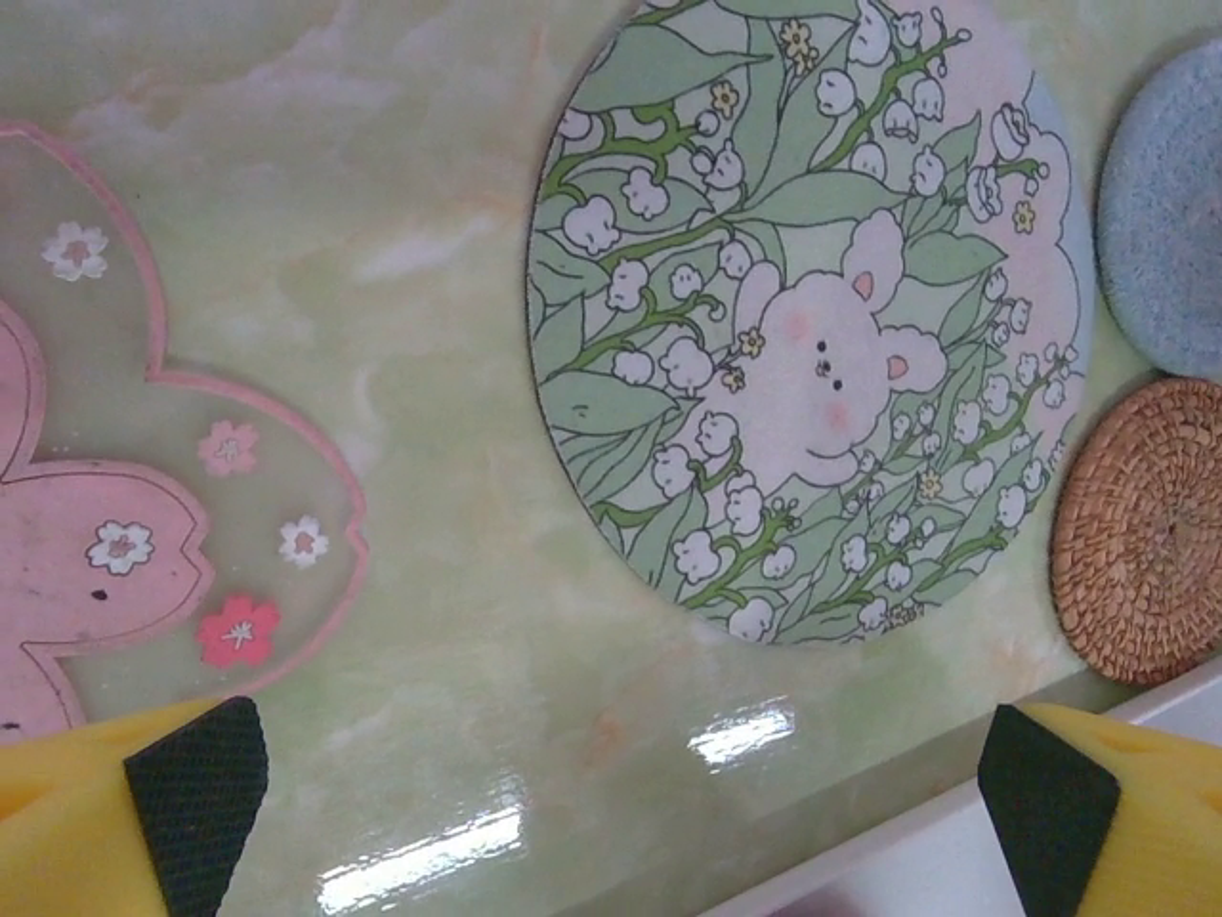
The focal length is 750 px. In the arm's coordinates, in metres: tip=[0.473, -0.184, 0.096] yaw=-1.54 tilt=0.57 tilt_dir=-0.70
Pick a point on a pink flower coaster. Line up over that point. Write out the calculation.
Pink flower coaster: pixel (115, 554)
Where the gripper would land: (484, 560)
Offset right in the picture ≈ -0.071 m
Offset up in the picture ≈ 0.007 m
Picture right, in the arm's axes = (cos(yaw), sin(yaw)) = (cos(-1.54), sin(-1.54)) = (0.031, -1.000)
Picture up, in the arm's axes = (-sin(yaw), cos(yaw)) = (1.000, 0.031)
Move = offset right × picture right + offset up × picture up = -0.071 × (0.031, -1.000) + 0.007 × (1.000, 0.031) = (0.005, 0.071) m
New position = tip + move = (0.473, -0.184) + (0.005, 0.071) = (0.478, -0.113) m
Distance to move = √(0.005² + 0.071²) = 0.071 m
Lined up before moving (within 0.02 m)? 0.071 ≥ 0.02, so no
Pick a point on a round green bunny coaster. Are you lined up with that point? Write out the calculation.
Round green bunny coaster: pixel (812, 316)
Where the gripper would land: (484, 560)
Offset right in the picture ≈ 0.084 m
Offset up in the picture ≈ 0.057 m
Picture right, in the arm's axes = (cos(yaw), sin(yaw)) = (cos(-1.54), sin(-1.54)) = (0.031, -1.000)
Picture up, in the arm's axes = (-sin(yaw), cos(yaw)) = (1.000, 0.031)
Move = offset right × picture right + offset up × picture up = 0.084 × (0.031, -1.000) + 0.057 × (1.000, 0.031) = (0.060, -0.082) m
New position = tip + move = (0.473, -0.184) + (0.060, -0.082) = (0.533, -0.266) m
Distance to move = √(0.060² + (-0.082)²) = 0.102 m
Lined up (within 0.02 m)? 0.102 ≥ 0.02, so no
